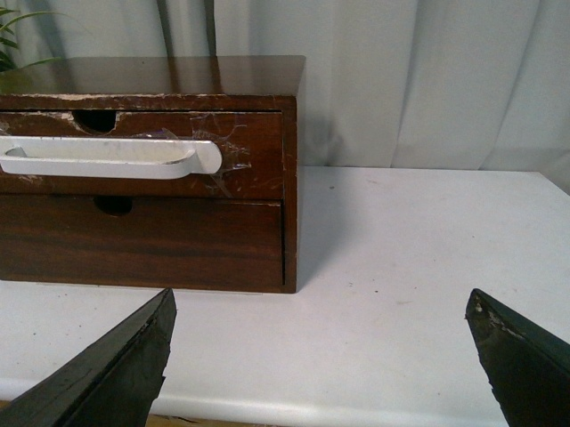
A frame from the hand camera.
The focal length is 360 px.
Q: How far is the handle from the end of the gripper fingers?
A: ~277 millimetres
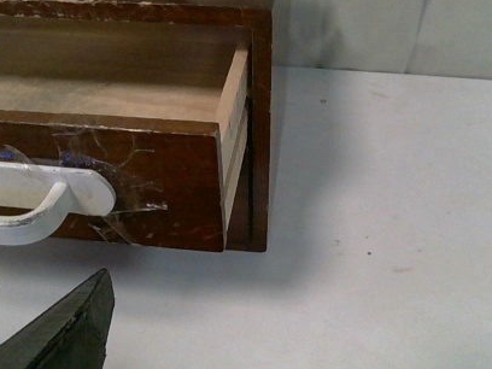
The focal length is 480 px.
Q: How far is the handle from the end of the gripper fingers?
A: ~162 millimetres
